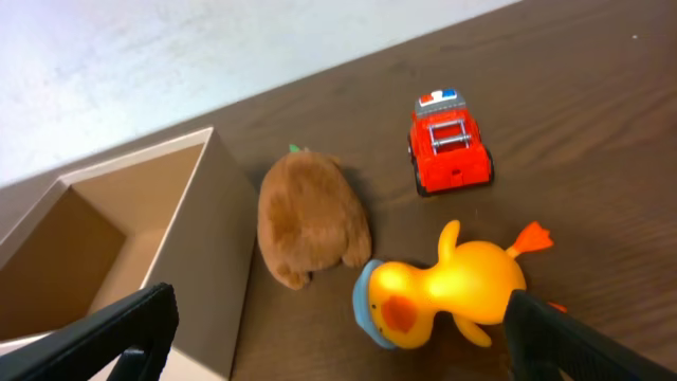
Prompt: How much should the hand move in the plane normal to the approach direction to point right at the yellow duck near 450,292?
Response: Right 6.6 centimetres and down 6.6 centimetres.

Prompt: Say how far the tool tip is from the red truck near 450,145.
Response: 20.6 centimetres.

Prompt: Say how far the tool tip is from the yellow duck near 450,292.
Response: 12.7 centimetres.

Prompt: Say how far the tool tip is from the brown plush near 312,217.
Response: 15.5 centimetres.

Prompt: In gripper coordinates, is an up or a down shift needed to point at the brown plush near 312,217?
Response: Down.

